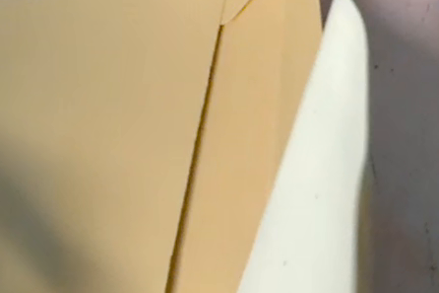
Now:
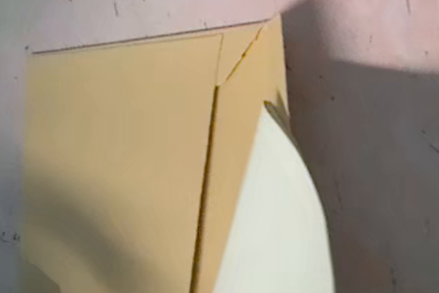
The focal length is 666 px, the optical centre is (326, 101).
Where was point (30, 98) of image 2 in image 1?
out of view
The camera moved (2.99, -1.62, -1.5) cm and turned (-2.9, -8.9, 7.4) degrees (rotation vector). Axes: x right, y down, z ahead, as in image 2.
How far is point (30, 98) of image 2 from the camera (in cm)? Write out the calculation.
In image 1: out of view, so can't triangulate
Estimated depth ≈ 23.1 cm
